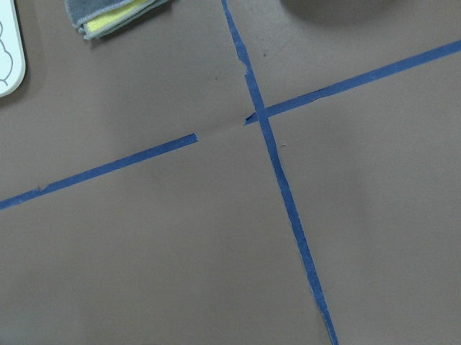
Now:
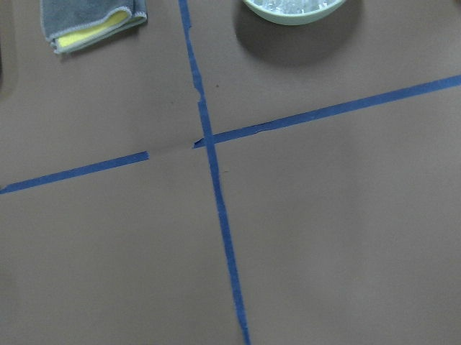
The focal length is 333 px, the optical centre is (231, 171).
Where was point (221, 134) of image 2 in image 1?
[274, 105]
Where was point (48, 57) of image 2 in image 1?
[77, 44]
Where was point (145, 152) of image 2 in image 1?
[193, 134]
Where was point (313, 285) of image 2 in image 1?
[395, 258]
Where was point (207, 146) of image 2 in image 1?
[261, 120]
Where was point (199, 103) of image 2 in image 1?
[246, 76]
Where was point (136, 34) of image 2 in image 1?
[170, 9]
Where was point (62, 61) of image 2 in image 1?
[92, 47]
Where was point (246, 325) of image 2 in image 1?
[324, 309]
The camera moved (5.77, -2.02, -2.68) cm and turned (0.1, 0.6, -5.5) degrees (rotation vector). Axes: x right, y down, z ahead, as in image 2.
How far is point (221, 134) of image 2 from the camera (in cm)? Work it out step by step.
In image 1: (274, 105)
Lens distortion: small
Without the rotation = (274, 105) rotated by (-0.1, -0.6, 5.5) degrees = (277, 110)
Parallax in x = 277 − 221 = 56 px
Pixels from centre = 277 − 231 = 46 px
Depth = (focal length × move right − pixels from centre × move ahead) ÷ parallax = (333 × 5.77 − 46 × (-2.68)) ÷ 56 = (1921.41 − (-123.28)) ÷ 56 = 2044.69 ÷ 56 = 36.5 cm
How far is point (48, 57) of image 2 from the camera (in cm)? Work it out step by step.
In image 1: (77, 44)
Lens distortion: small
Without the rotation = (77, 44) rotated by (-0.1, -0.6, 5.5) degrees = (86, 30)
Parallax in x = 86 − 48 = 38 px
Pixels from centre = 86 − 231 = -145 px
Depth = (focal length × move right − pixels from centre × move ahead) ÷ parallax = (333 × 5.77 − (-145) × (-2.68)) ÷ 38 = (1921.41 − 388.6) ÷ 38 = 1532.81 ÷ 38 = 40.3 cm
